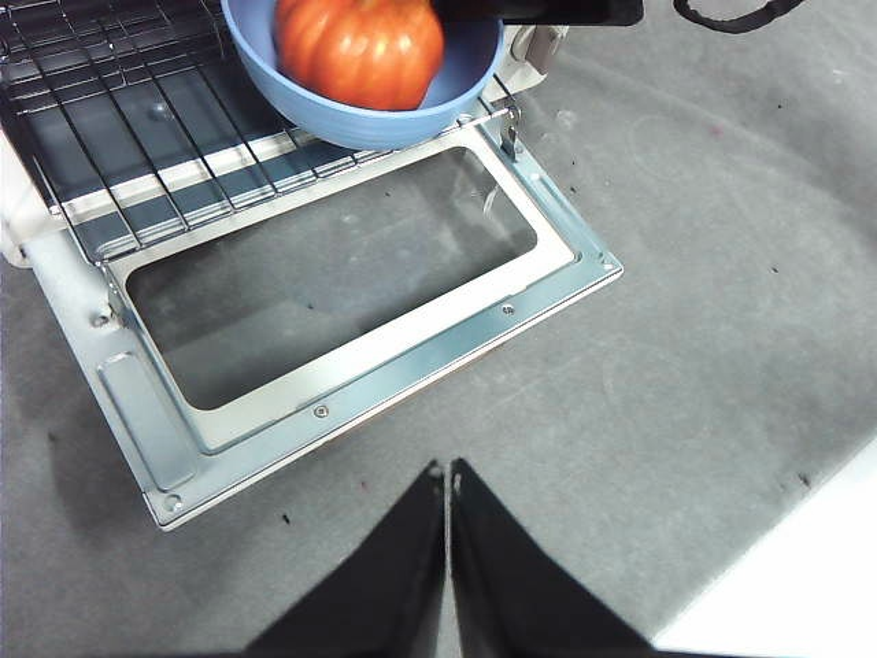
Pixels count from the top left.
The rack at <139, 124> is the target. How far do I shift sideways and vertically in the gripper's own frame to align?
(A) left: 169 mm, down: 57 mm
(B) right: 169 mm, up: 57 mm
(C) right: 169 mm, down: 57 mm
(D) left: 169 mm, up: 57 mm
D
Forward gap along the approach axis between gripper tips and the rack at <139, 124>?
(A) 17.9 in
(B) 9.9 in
B
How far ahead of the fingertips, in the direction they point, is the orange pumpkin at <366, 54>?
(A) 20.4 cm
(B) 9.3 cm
A
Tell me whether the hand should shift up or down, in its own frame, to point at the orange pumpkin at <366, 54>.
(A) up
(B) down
A
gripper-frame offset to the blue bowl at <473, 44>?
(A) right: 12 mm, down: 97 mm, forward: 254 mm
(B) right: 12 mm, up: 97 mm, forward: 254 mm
B
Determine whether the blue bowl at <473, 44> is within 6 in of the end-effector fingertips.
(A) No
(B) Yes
A
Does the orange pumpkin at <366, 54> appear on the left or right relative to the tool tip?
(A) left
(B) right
A
